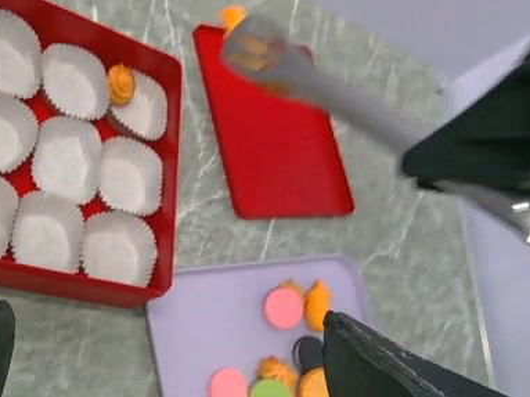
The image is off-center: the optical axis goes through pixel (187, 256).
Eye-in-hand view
Q: Camera-frame coordinates of the pink cookie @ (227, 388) (x forward, y left, z up), in cm?
A: (53.2, -3.9, -12.9)
